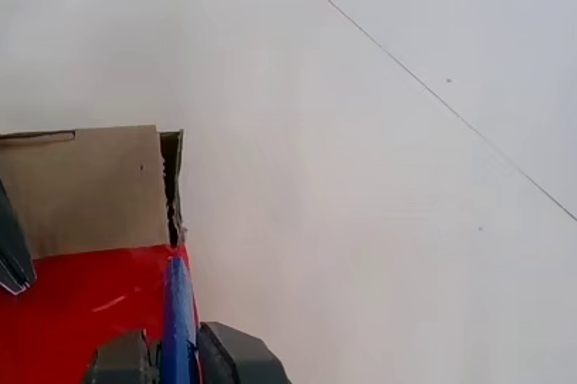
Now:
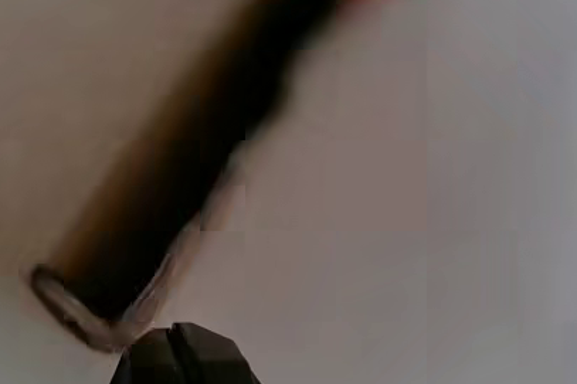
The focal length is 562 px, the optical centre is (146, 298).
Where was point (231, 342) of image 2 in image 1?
on the gripper
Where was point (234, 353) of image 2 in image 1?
on the gripper
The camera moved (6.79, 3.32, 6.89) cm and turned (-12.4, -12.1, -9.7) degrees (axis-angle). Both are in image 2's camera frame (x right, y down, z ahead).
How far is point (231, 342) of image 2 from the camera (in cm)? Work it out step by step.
In image 1: it moves with the camera, so can't triangulate
Estimated depth ≈ 8.2 cm
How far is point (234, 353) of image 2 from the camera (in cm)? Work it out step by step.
In image 1: it moves with the camera, so can't triangulate
Estimated depth ≈ 7.7 cm
